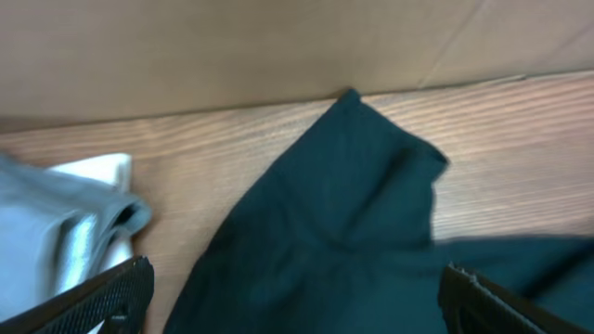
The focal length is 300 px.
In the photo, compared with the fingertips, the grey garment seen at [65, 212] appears higher.
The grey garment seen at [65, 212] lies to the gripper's left.
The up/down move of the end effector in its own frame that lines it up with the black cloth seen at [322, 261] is 13.1 cm down.
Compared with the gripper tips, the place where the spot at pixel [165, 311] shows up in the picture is lower.
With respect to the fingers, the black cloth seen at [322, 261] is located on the right.
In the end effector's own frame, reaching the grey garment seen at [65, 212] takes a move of 14.1 cm left, 3.3 cm down and 8.0 cm forward.
